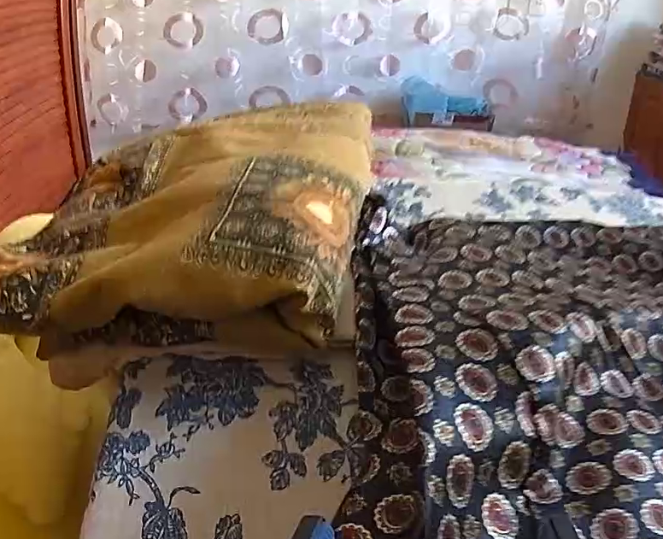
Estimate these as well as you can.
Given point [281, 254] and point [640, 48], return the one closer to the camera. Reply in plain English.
Point [281, 254] is nearer.
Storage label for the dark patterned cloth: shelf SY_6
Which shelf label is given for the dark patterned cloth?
Shelf SY_6
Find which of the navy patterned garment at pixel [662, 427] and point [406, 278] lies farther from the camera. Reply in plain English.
Point [406, 278], I'd say.
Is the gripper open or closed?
It looks open.
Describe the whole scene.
A bed with a floral sheet stands in front of a pale curtain with a circle pattern. A thick folded blanket sits on the left side, and a dark patterned cloth is spread over the right. A light blue item lies near the far edge, and there is reddish-brown furniture on the left.
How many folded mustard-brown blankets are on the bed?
There is one folded mustard-brown blanket.
